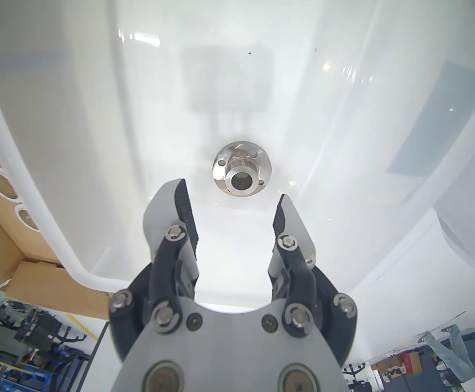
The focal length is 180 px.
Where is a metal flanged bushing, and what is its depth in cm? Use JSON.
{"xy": [241, 166], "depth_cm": 14.9}
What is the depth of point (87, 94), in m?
0.137
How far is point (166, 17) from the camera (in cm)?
11.0
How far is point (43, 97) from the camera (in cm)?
11.5
